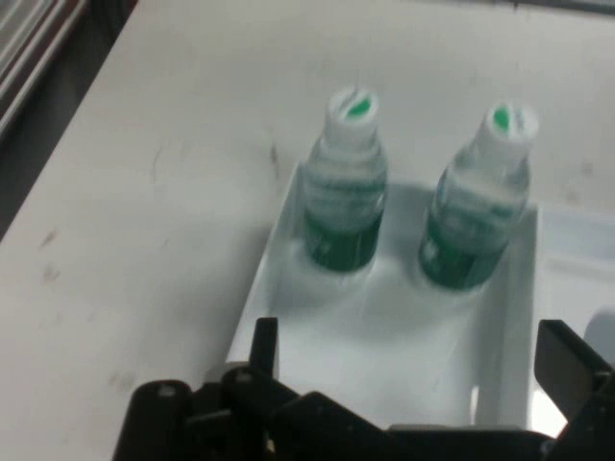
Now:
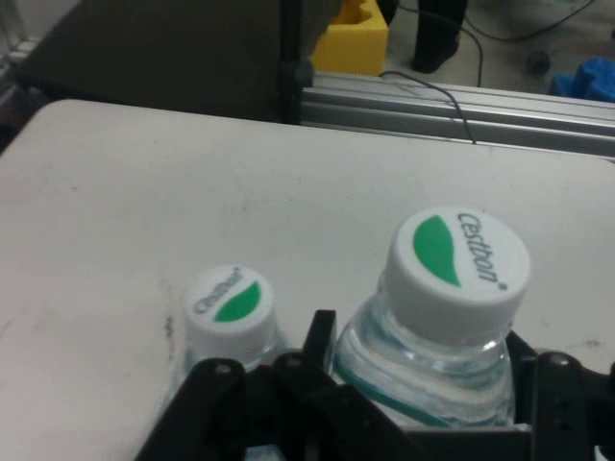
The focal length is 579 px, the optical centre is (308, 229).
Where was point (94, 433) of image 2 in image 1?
[234, 219]
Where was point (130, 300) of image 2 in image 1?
[244, 135]
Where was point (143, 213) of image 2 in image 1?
[245, 70]
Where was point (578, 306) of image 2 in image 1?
[582, 142]
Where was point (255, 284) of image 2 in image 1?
[367, 96]
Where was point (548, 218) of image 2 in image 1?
[569, 74]
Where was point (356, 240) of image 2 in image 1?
[412, 92]
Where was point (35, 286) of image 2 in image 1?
[175, 124]
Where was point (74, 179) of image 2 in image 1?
[188, 42]
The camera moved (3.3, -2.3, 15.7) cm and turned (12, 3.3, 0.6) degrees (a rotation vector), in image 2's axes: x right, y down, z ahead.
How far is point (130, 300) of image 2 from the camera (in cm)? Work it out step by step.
Same point in image 1: (244, 135)
Lens distortion: small
Without the rotation = (244, 135) rotated by (-12, -3.3, -0.6) degrees = (210, 258)
Shift in x = 210 - 130 = 80 px
Pixels from centre = 210 - 308 = -98 px
Depth = (focal length · move right - pixels from centre · move ahead) / shift = (579 · 3.3 - (-98) · 15.7) / 80 = (1910.7 - (-1538.6)) / 80 = 3449.3 / 80 = 43.1 cm
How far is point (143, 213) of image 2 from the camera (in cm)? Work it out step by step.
Same point in image 1: (245, 70)
Lens distortion: small
Without the rotation = (245, 70) rotated by (-12, -3.3, -0.6) degrees = (213, 195)
Shift in x = 213 - 143 = 70 px
Pixels from centre = 213 - 308 = -95 px
Depth = (focal length · move right - pixels from centre · move ahead) / shift = (579 · 3.3 - (-95) · 15.7) / 70 = (1910.7 - (-1491.5)) / 70 = 3402.2 / 70 = 48.6 cm
